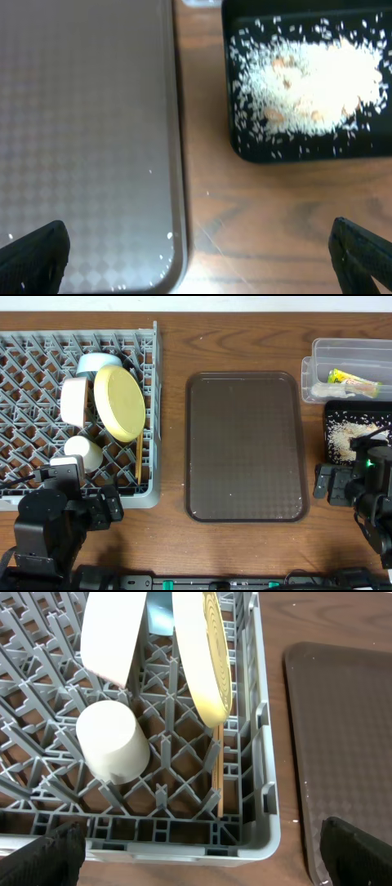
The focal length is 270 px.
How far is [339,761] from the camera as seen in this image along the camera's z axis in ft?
1.26

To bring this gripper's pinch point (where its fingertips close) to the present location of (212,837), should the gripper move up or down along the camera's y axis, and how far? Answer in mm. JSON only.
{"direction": "down", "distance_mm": 83}

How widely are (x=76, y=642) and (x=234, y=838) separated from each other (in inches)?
14.48

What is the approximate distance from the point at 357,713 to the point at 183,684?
0.933ft

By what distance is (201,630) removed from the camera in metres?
0.23

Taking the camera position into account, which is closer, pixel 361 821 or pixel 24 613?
pixel 361 821

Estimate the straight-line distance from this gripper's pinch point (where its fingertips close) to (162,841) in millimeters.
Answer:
239

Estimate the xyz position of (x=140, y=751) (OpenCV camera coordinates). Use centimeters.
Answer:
(-6.2, 1.4, 30.0)

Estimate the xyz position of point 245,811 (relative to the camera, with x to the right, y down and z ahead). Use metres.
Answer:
(0.061, 0.089, 0.325)

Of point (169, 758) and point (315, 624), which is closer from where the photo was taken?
point (169, 758)

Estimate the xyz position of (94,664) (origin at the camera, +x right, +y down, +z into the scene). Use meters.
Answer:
(-0.099, -0.072, 0.259)

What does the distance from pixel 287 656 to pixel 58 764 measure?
1.308 feet

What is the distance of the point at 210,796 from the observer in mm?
264

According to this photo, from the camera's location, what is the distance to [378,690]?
45.1cm

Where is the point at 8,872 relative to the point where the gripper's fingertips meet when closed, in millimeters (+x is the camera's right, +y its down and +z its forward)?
(-43, -4, -35)

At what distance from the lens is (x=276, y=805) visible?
251 mm

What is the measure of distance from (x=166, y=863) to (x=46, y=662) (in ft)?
0.93

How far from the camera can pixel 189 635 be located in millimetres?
231

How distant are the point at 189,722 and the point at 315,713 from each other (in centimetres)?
20.2

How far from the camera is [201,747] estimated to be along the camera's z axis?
37.1cm

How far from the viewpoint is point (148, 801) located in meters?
0.33

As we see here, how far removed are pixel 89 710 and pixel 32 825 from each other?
6.02 inches

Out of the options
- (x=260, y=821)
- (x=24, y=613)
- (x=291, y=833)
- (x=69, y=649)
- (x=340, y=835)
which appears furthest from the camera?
(x=24, y=613)

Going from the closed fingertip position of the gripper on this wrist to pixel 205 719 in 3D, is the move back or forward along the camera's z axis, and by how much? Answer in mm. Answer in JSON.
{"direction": "forward", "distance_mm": 182}

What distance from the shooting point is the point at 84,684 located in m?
0.39

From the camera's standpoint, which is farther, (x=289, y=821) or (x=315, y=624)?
(x=315, y=624)

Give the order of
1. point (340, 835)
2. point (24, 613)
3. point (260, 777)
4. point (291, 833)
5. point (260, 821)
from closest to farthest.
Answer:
1. point (340, 835)
2. point (260, 821)
3. point (260, 777)
4. point (291, 833)
5. point (24, 613)
